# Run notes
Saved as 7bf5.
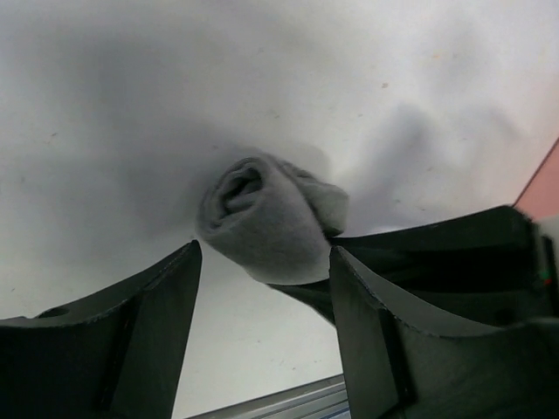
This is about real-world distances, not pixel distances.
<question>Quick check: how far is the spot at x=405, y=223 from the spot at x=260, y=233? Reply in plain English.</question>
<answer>Going straight from the spot at x=405, y=223 to the spot at x=260, y=233 covers 7.7in.</answer>
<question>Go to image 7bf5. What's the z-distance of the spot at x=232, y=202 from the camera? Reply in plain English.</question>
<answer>The depth of the spot at x=232, y=202 is 6.0in.</answer>
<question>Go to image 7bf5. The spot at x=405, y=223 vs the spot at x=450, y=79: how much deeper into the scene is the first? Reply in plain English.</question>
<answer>The depth of the spot at x=405, y=223 exceeds that of the spot at x=450, y=79 by 2.7in.</answer>
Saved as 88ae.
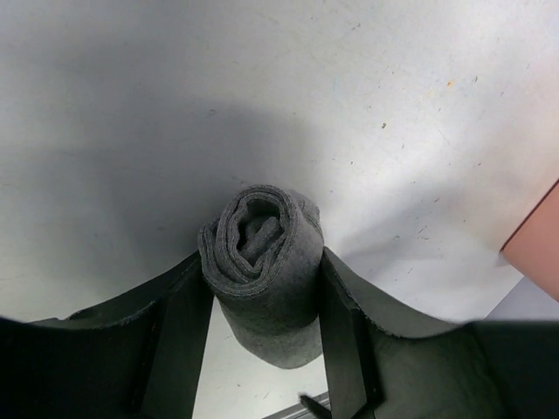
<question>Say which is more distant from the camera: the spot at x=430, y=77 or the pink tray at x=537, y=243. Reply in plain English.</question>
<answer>Checking the spot at x=430, y=77 against the pink tray at x=537, y=243, the farther from the camera turns out to be the pink tray at x=537, y=243.</answer>
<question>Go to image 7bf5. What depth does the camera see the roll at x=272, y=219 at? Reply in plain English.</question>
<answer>The camera sees the roll at x=272, y=219 at a depth of 5.7in.</answer>
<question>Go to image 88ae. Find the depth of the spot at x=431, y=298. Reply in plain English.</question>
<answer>From the lens, the spot at x=431, y=298 is about 14.8in away.</answer>
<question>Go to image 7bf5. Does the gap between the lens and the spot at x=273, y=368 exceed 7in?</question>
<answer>yes</answer>
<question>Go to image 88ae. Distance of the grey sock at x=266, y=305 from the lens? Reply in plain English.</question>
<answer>Along the camera's viewing axis, the grey sock at x=266, y=305 is 4.6in out.</answer>
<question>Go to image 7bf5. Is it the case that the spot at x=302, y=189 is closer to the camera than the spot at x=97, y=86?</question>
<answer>no</answer>
